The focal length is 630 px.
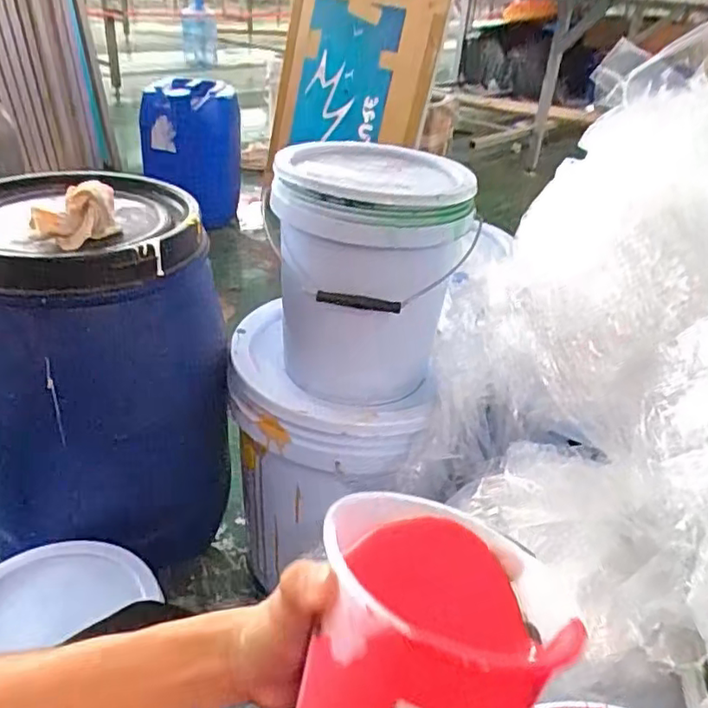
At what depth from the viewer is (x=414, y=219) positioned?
56.1 cm

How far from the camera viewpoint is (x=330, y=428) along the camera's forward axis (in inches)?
25.92

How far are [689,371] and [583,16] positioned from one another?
1.84 meters

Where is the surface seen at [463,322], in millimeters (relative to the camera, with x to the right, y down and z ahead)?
(115, -33, 659)

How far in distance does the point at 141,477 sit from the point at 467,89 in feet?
7.84

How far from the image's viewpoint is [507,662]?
21.4 centimetres

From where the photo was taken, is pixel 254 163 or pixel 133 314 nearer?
pixel 133 314

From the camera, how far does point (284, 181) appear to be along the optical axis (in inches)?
23.18

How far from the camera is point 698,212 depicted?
51.6 centimetres

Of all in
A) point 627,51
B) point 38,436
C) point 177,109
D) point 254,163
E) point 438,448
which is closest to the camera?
point 627,51

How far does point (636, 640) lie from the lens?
19.21 inches

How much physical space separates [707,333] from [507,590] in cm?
29.8

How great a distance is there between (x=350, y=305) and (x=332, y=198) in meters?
0.11

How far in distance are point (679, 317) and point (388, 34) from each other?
1241 mm

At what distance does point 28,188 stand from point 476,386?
0.55 metres

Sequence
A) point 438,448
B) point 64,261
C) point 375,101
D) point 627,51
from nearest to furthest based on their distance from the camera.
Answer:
1. point 627,51
2. point 64,261
3. point 438,448
4. point 375,101

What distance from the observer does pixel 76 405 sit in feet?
2.22

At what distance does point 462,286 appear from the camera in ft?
2.09

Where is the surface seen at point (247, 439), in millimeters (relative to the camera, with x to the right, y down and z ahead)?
(-121, 96, 708)

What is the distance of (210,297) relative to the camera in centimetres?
68.6

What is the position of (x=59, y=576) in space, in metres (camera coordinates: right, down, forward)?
(-0.320, 0.242, 0.681)

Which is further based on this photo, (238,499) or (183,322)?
(238,499)

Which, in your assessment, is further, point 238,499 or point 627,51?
point 238,499
